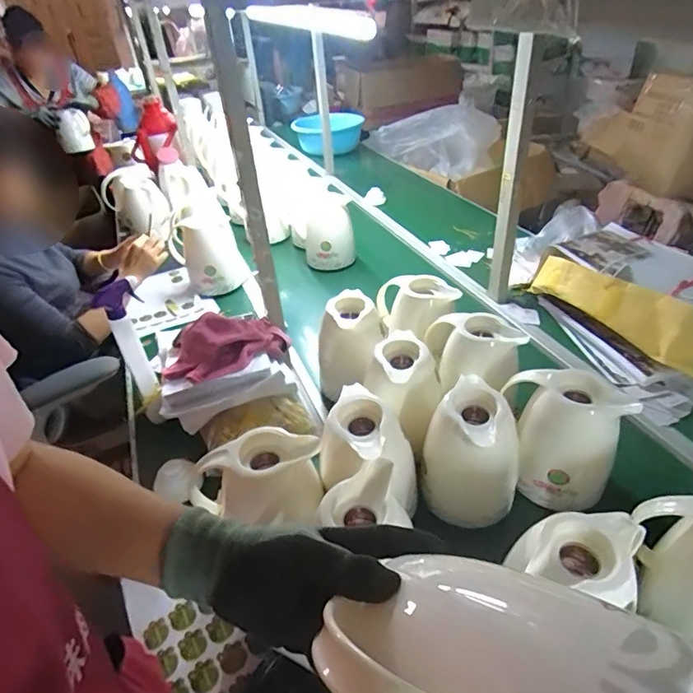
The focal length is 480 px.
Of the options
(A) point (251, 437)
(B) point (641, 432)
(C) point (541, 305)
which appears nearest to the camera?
(A) point (251, 437)

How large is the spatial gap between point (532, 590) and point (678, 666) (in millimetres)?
83

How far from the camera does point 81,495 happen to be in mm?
373

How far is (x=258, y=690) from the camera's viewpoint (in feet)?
1.890

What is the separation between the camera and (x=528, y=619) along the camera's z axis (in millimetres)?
268

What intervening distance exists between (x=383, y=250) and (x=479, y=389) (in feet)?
3.437

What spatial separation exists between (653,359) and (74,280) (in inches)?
55.55

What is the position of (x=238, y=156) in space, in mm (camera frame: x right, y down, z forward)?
(-184, -323, 812)

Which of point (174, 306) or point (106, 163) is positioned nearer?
point (174, 306)

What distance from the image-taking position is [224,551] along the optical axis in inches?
13.16

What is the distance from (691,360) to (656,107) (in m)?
1.509

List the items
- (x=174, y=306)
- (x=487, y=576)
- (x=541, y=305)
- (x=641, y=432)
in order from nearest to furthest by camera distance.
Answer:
(x=487, y=576) < (x=641, y=432) < (x=541, y=305) < (x=174, y=306)

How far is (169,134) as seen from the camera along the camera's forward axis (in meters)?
1.897

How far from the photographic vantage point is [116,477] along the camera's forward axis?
0.399 meters

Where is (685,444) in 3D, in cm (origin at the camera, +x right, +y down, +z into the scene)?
(58.4, 16.8, 82.2)

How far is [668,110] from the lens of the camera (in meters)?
1.738

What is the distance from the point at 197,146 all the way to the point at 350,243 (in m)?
1.085

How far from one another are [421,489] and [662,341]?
1.790 feet

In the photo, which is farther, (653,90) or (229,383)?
(653,90)

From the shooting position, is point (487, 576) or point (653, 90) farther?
point (653, 90)

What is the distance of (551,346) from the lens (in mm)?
1061

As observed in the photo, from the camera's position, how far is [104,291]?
2.769 feet

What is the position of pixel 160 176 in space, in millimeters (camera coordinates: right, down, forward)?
(-680, -623, 1747)
